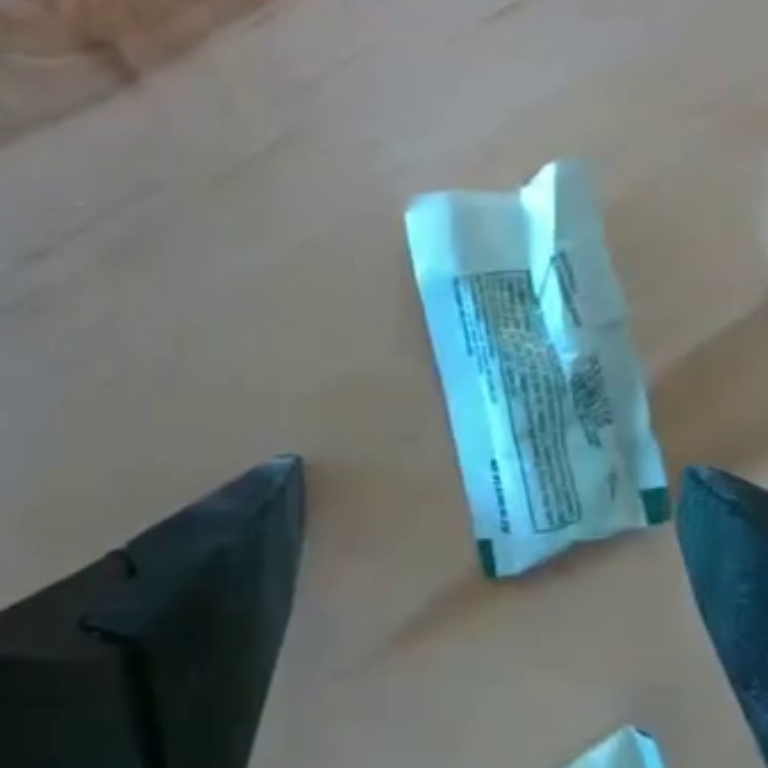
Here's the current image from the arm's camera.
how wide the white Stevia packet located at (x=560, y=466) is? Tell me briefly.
3.0 centimetres

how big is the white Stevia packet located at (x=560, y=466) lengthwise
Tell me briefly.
Around 5.5 centimetres long.

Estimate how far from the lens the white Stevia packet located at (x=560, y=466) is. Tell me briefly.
11.3 centimetres.

